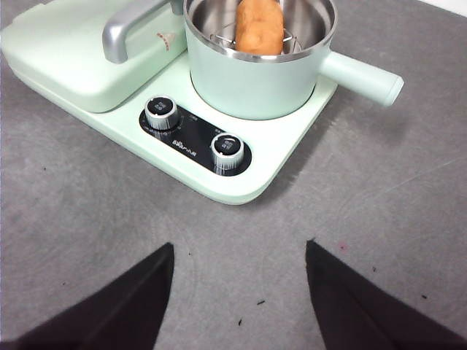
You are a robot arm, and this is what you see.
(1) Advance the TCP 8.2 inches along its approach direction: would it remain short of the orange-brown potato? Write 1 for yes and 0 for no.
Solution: 1
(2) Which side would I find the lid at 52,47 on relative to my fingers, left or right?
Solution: Left.
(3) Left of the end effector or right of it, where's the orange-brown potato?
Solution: Right.
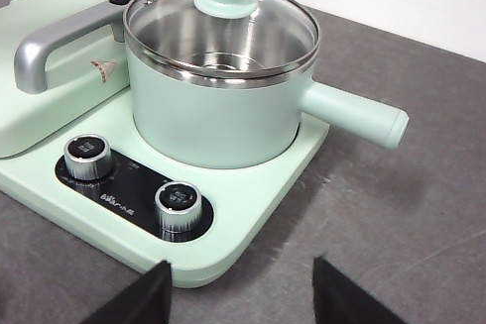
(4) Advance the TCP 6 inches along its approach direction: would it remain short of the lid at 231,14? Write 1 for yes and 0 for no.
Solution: 1
